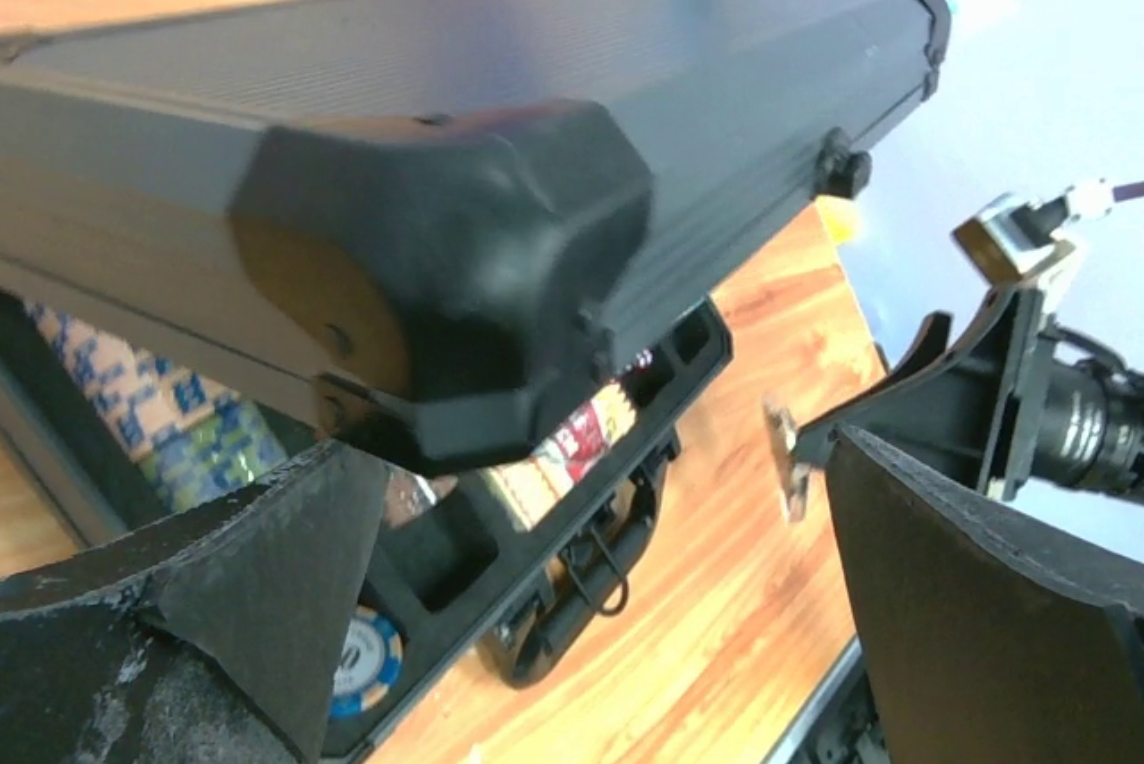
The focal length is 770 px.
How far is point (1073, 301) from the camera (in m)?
0.70
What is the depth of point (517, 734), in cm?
35.6
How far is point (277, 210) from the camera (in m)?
0.11
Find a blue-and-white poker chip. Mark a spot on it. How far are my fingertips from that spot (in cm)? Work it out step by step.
Where the fingertips would meet: pixel (605, 441), depth ≈ 14.9 cm
Blue-and-white poker chip: pixel (369, 666), depth ≈ 26.6 cm
Ahead = object depth - fingertip depth = 26.6 - 14.9 = 11.7 cm
Right of the fingertips ≈ -8.3 cm
Down from the fingertips ≈ 9.2 cm
Distance = √(ahead² + right² + down²) = √(11.7² + (-8.3)² + 9.2²) = 17.0 cm
